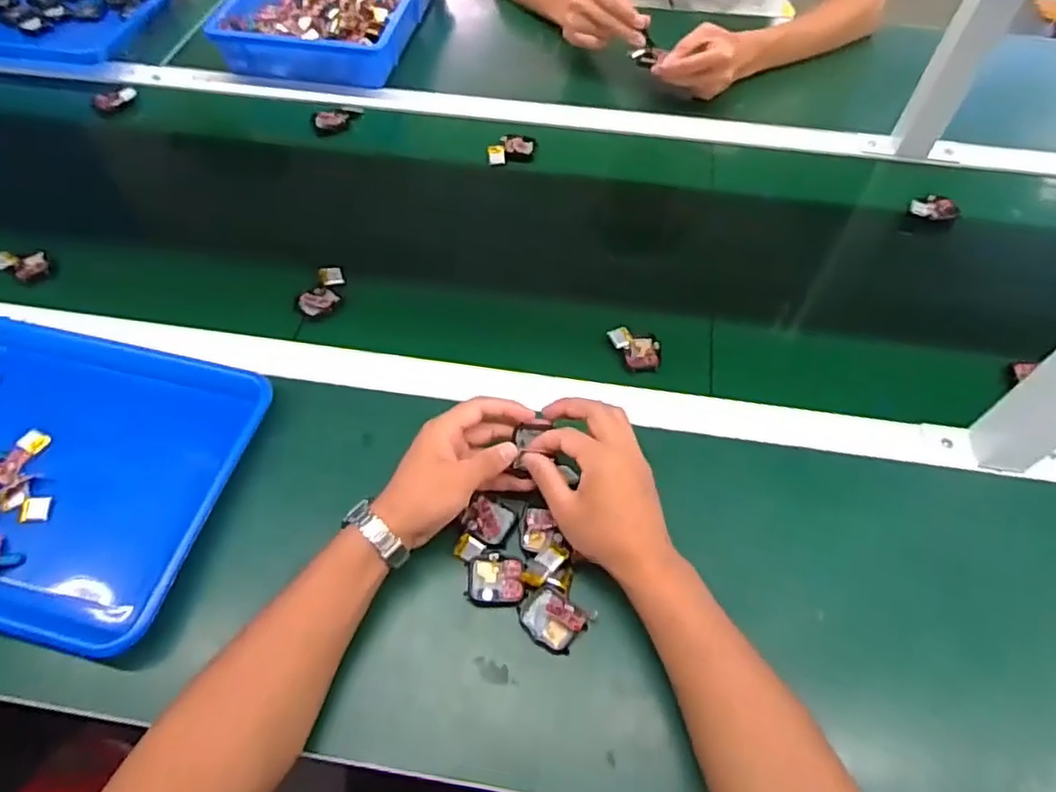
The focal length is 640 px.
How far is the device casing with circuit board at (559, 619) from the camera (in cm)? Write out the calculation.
Edge pixels: (524, 599), (576, 638)
Physical size ≈ 4.9 cm
Apparent size = √((576 - 524)² + (638 - 599)²) = 65 px
Distance = focal length × physical size / apparent size = 640 × 4.9 / 65 = 48.2 cm
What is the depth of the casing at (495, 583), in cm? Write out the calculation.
Edge pixels: (467, 585), (523, 585)
Physical size ≈ 4.4 cm
Apparent size = 523 - 467 = 56 px
Distance = focal length × physical size / apparent size = 640 × 4.4 / 56 = 50.3 cm
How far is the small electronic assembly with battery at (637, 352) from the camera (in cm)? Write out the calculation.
Edge pixels: (611, 344), (661, 344)
Physical size ≈ 4.9 cm
Apparent size = 661 - 611 = 50 px
Distance = focal length × physical size / apparent size = 640 × 4.9 / 50 = 62.7 cm
